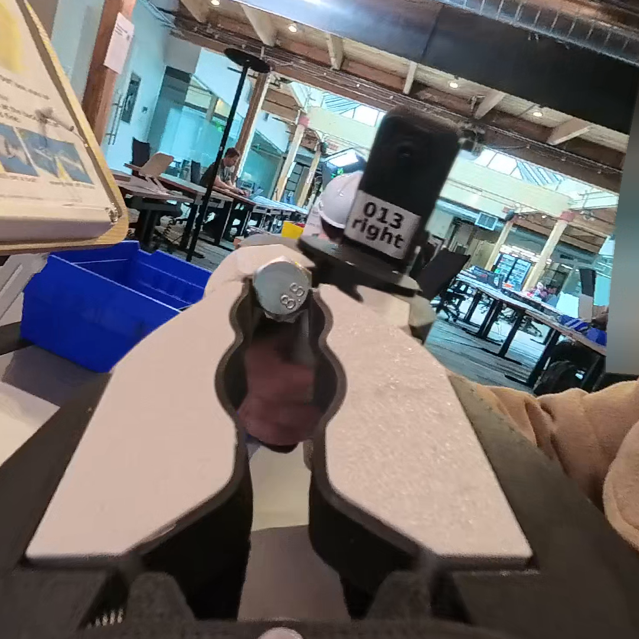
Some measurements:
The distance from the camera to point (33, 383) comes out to 413 mm.
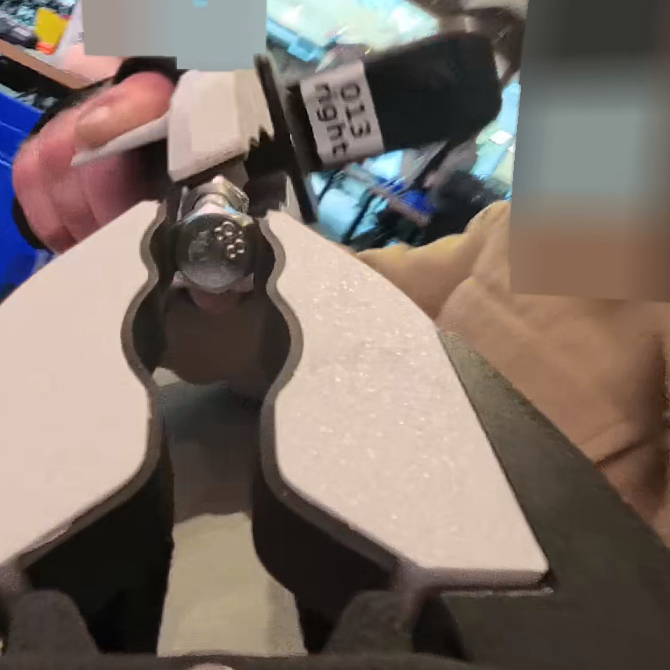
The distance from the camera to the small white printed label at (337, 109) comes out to 271 mm.
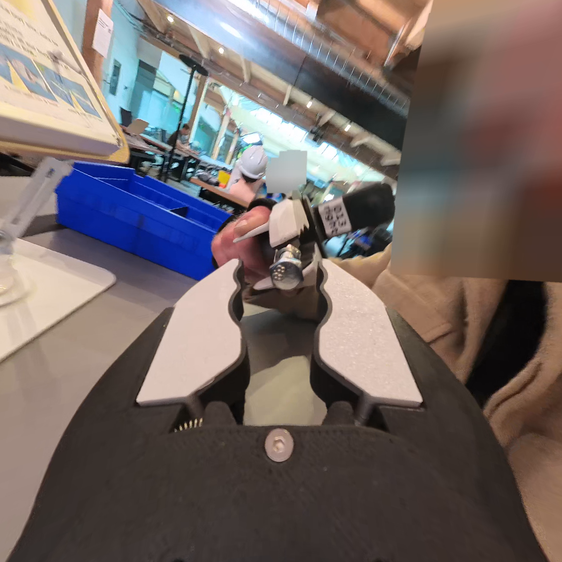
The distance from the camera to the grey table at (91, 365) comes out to 217 mm.
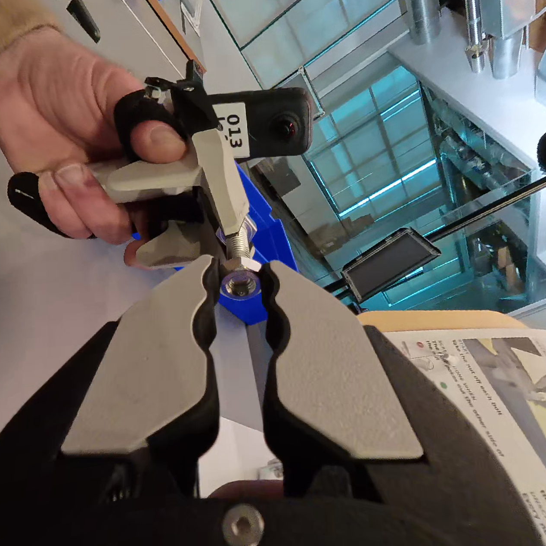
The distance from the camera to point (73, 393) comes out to 70 mm.
